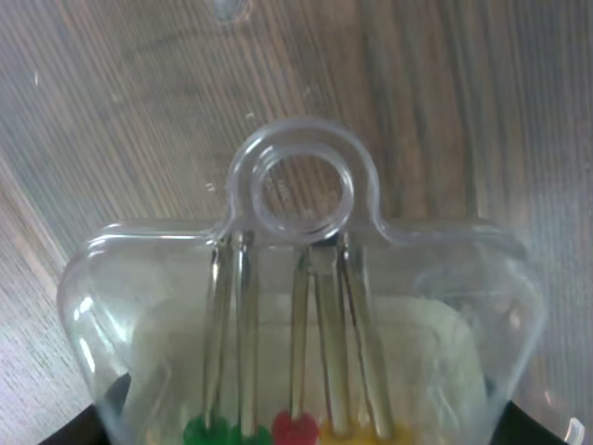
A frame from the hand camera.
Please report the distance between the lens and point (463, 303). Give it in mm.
132 millimeters
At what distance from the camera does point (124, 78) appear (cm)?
10.7 centimeters
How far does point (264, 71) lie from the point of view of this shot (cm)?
10.6 centimeters
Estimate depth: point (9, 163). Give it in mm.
116 millimeters
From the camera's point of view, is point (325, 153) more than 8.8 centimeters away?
yes
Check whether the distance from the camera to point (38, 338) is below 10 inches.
yes
